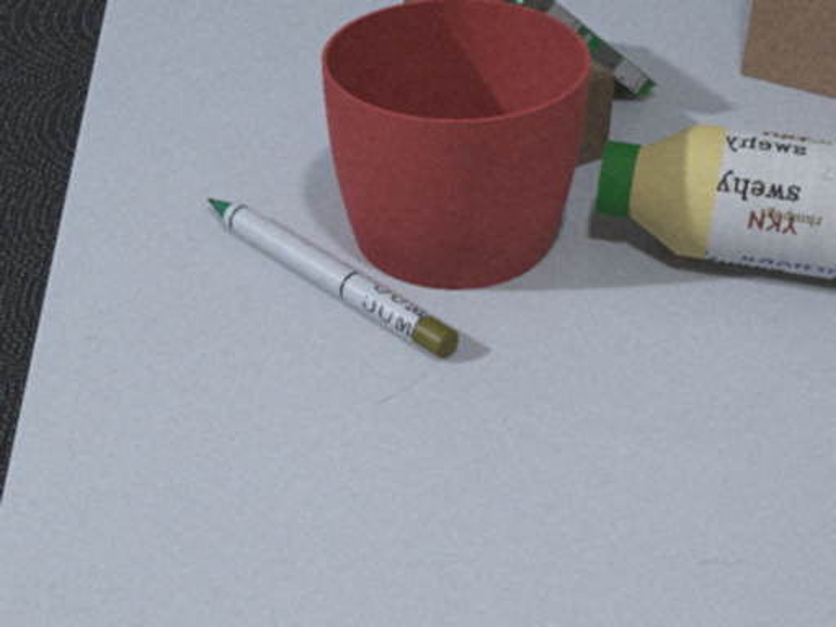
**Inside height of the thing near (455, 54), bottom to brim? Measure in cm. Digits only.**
7.7

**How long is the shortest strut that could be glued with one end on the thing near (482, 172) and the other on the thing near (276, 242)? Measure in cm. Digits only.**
1.2

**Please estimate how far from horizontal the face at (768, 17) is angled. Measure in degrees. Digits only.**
90

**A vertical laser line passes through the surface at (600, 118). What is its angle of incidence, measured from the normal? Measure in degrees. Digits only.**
90

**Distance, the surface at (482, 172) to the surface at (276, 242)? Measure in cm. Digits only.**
9.7

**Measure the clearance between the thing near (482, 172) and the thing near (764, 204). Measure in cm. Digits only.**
1.0

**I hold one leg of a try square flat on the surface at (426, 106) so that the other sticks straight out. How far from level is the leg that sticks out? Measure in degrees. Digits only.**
8

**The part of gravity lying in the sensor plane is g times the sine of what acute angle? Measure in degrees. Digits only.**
51

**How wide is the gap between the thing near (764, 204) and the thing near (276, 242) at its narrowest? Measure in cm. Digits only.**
8.4

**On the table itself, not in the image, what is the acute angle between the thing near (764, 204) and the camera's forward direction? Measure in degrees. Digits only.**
73

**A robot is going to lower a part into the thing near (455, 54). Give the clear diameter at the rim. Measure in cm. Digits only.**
9.7

